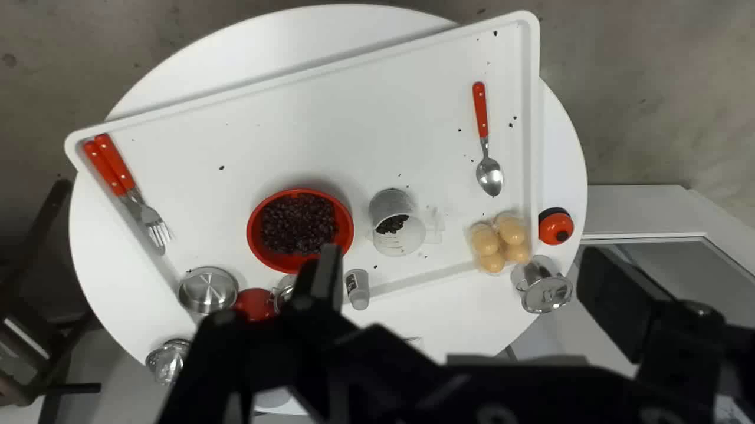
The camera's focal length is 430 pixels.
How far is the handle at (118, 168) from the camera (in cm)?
58.3
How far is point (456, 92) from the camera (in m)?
0.636
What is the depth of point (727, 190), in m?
1.900
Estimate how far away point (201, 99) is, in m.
0.576
